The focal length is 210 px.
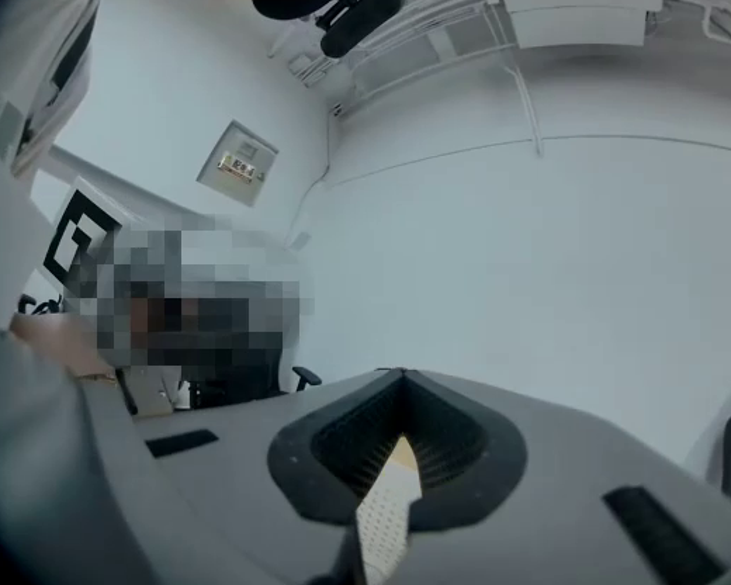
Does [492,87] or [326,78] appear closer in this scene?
[492,87]

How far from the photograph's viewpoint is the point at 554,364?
0.581 m

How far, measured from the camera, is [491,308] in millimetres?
773

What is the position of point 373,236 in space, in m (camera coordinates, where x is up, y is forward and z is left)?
(0.344, 1.281, -0.044)

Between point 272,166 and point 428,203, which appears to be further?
point 272,166

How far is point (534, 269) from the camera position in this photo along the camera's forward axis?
0.675 meters

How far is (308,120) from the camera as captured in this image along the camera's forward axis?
1643 mm

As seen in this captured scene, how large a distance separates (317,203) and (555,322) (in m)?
1.918

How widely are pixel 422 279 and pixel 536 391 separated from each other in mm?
690

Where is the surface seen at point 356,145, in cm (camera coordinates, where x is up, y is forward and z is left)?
(130.5, 164.0, 11.7)

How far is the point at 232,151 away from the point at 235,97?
1.536ft

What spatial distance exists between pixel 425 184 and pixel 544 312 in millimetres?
916

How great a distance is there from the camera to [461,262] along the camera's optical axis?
2.912ft

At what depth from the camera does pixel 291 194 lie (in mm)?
1714

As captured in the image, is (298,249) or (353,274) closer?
(353,274)

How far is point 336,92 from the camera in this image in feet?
5.117

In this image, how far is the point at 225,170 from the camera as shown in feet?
4.311

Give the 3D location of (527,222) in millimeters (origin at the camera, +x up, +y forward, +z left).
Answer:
(285, 707, -685)

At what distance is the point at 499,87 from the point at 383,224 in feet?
4.058

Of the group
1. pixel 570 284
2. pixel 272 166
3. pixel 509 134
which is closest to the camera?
pixel 570 284

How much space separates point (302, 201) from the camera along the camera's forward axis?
1795 millimetres

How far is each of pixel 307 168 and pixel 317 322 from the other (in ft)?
4.560

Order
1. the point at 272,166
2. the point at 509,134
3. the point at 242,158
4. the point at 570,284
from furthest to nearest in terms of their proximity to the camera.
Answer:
the point at 272,166
the point at 242,158
the point at 509,134
the point at 570,284
